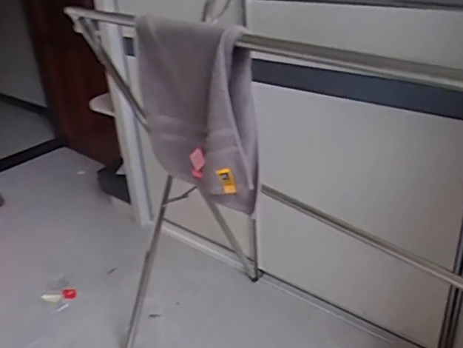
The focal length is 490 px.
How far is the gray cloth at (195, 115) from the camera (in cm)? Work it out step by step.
Edges: (198, 21), (215, 202)
Actual span ≈ 37.6 cm
Apparent span = sqrt((215 - 198)^2 + (202 - 21)^2) = 182 px
Distance = focal length * actual span / apparent span = 490 * 37.6 / 182 = 101.2 cm
